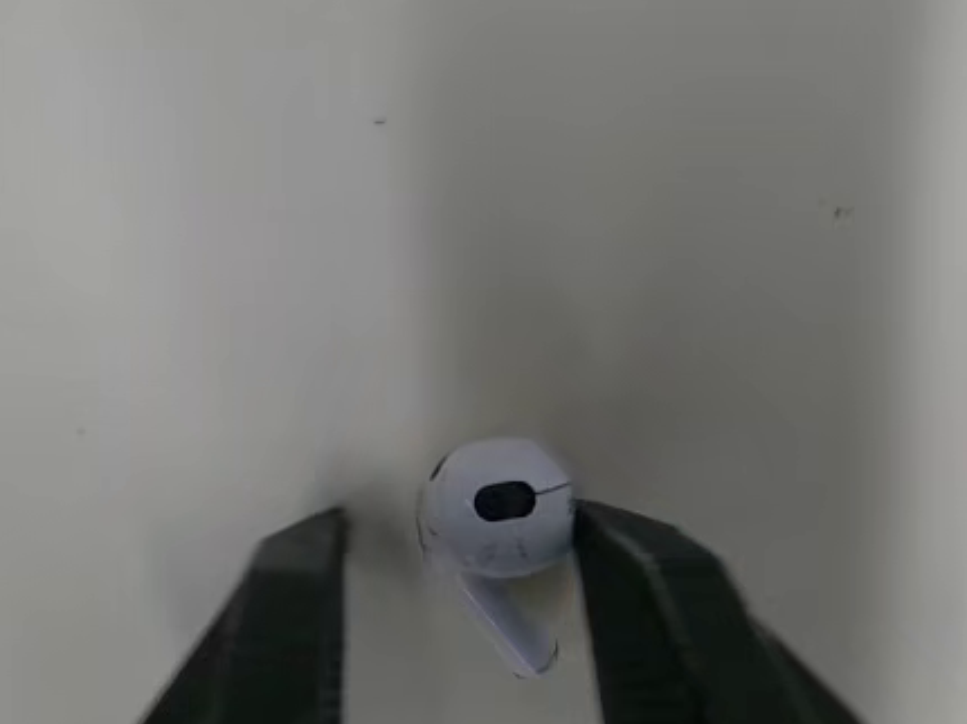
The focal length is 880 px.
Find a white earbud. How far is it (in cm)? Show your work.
Position in the image: (493, 507)
Edges: (495, 439), (495, 644)
Apparent size = 644 - 439 = 205 px
True size ≈ 2.4 cm
Depth = focal length × true size / apparent size = 880 × 2.4 / 205 = 10.3 cm
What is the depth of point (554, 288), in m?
0.10
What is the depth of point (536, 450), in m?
0.10
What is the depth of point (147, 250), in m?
0.10
